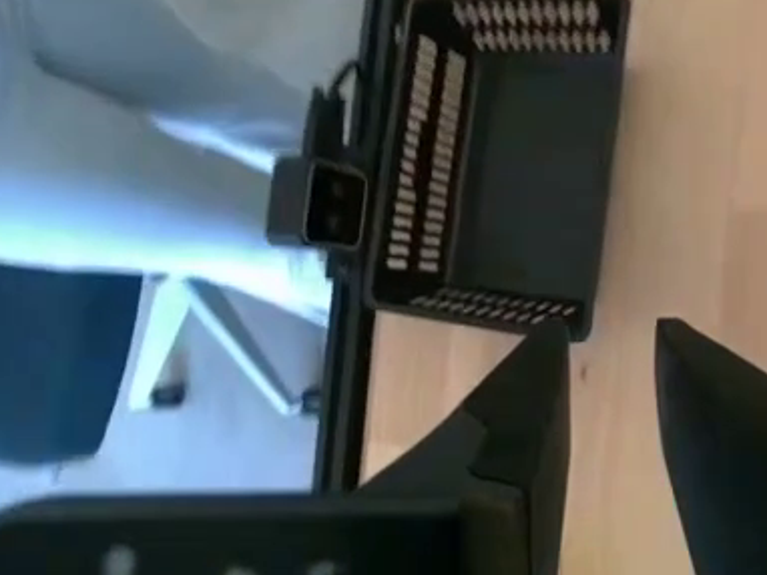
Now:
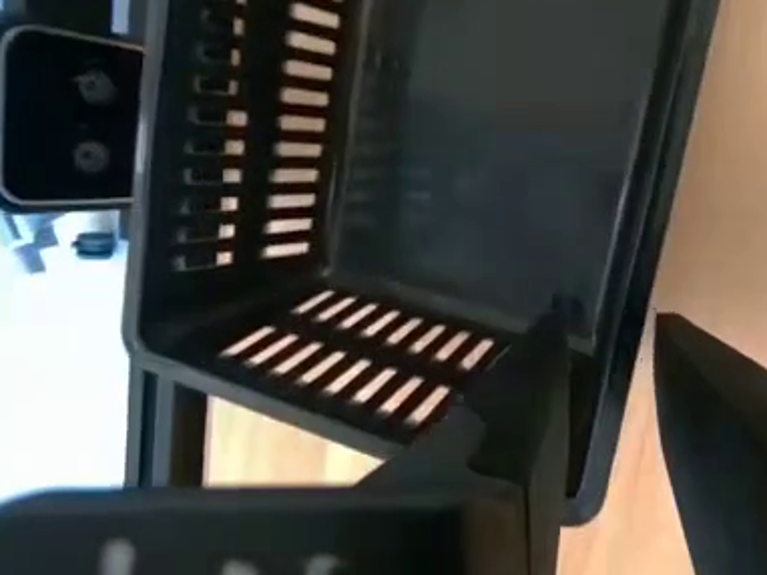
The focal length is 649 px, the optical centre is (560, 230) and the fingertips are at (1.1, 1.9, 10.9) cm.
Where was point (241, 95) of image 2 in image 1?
[413, 184]
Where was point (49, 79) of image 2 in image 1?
[322, 185]
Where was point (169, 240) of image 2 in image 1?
[386, 251]
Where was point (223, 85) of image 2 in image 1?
[405, 179]
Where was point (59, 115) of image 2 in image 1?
[323, 203]
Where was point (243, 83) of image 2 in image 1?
[414, 179]
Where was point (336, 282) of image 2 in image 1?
[450, 283]
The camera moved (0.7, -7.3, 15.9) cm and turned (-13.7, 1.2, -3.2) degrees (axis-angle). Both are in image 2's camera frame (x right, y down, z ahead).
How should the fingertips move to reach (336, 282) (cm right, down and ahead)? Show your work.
Match in image 1: (450, 283)
Lens distortion: small
Without the rotation = (450, 283) rotated by (13.7, -1.2, 3.2) degrees = (436, 120)
Parallax in y = 120 - 282 = -162 px
Pixels from centre = 120 - 230 = -110 px
Depth = (focal length * move down - pixels from centre * move ahead) / parallax = (649 * (-7.3) - (-110) * 15.9) / (-162) = (-4737.7 - (-1749)) / (-162) = -2988.7 / (-162) = 18.4 cm
Right of the camera = (x - centre x) * depth / focal length = (336 - 560) * 18.4 / 649 = -6.4 cm
Down from the camera = (y - centre y) * depth / focal length = (282 - 230) * 18.4 / 649 = 1.5 cm
From the fingertips = (right, down, depth) - fingertips = (-6.4, 1.5, 18.4) - (1.1, 1.9, 10.9) = (-7.5, -0.4, 7.5) cm
Between the fingers? no
